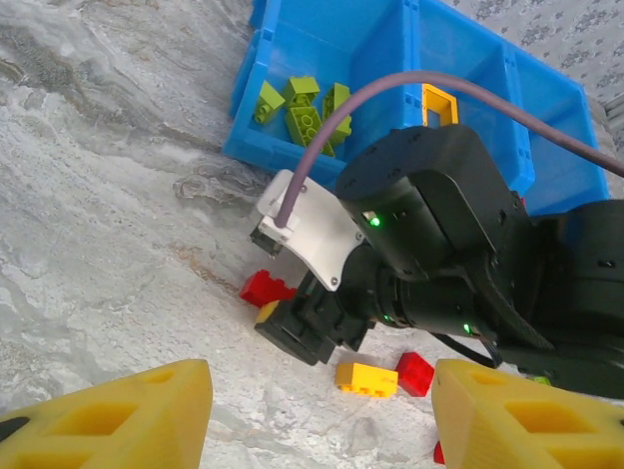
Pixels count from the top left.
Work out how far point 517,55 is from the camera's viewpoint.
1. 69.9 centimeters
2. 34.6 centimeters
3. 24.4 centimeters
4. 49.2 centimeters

4.

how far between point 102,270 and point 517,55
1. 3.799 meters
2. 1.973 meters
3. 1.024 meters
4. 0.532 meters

4.

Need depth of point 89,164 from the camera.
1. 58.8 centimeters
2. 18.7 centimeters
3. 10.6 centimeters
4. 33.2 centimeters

4.

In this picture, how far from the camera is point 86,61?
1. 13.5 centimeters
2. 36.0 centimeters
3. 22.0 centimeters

2.

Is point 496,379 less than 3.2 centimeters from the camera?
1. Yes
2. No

2.

